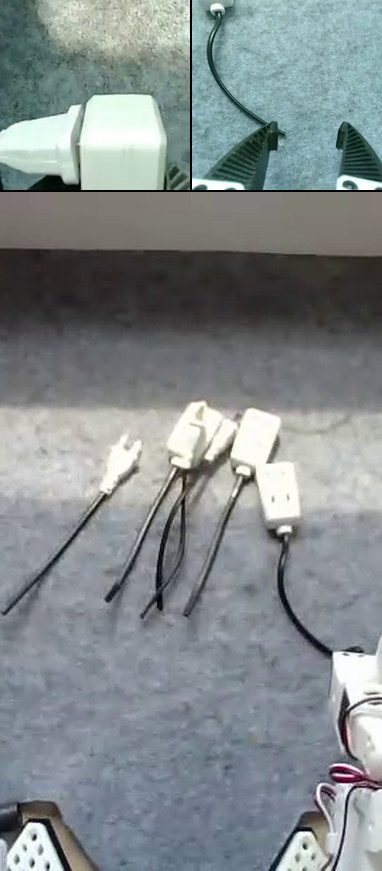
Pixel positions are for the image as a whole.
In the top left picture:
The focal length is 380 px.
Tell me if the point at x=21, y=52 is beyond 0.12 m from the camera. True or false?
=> True.
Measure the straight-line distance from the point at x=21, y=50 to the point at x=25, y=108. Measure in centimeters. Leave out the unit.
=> 3
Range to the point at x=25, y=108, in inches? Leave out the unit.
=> 7
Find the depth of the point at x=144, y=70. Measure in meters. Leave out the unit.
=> 0.15
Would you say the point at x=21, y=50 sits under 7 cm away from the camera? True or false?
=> False.
